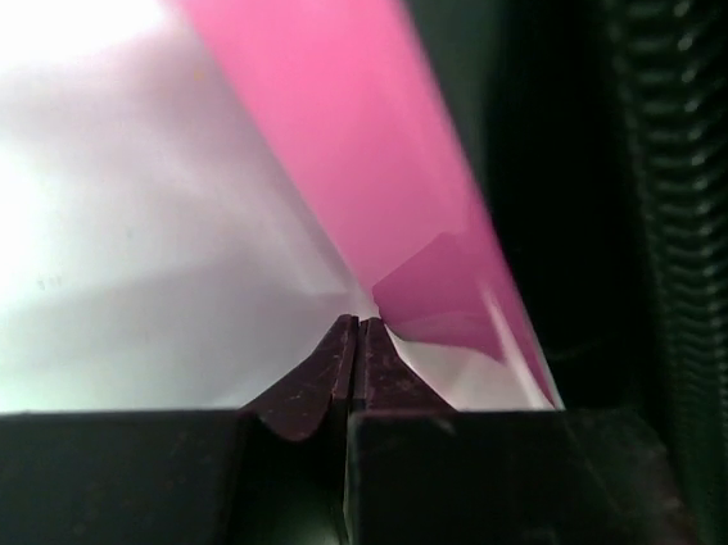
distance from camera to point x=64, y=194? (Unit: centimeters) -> 11.7 centimeters from the camera.
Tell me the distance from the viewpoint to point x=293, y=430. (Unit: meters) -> Roughly 0.072 meters from the viewpoint.
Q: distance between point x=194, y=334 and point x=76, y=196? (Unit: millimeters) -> It's about 47 millimeters.
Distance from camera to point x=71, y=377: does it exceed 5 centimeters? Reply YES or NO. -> YES
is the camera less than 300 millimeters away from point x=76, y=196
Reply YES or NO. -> YES
